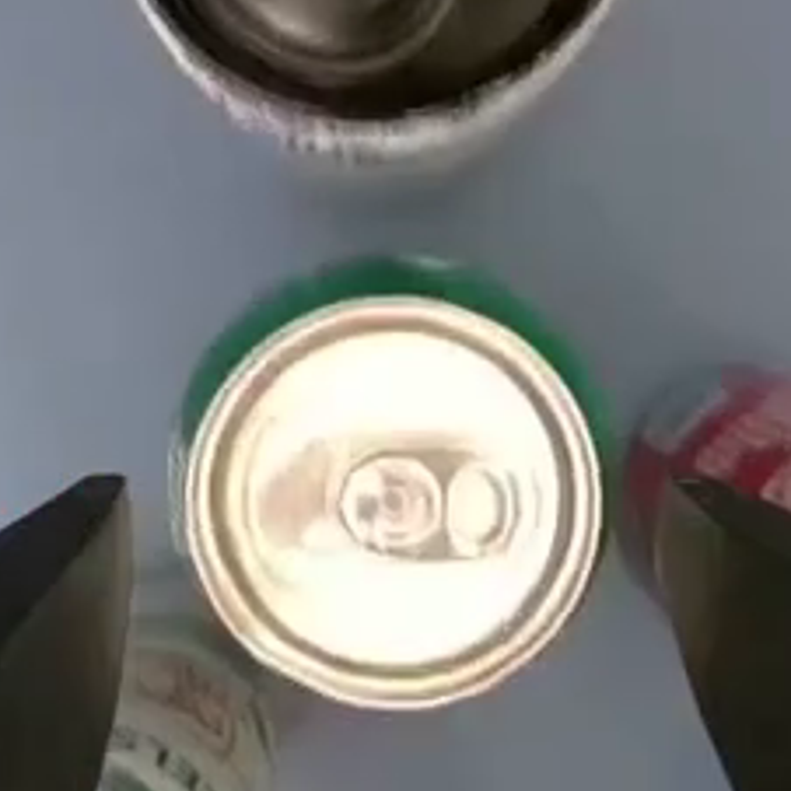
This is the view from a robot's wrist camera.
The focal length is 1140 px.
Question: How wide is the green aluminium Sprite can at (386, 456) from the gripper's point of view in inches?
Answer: 2.2 inches.

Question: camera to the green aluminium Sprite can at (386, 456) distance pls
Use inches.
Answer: 5.9 inches.

